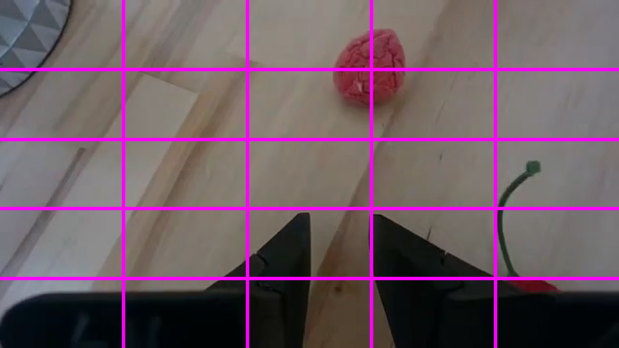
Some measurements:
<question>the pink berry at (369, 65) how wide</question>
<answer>0.028 m or so.</answer>
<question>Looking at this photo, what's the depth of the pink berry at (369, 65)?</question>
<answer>0.121 m or so.</answer>
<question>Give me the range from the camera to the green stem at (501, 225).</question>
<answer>It's about 0.112 m away.</answer>
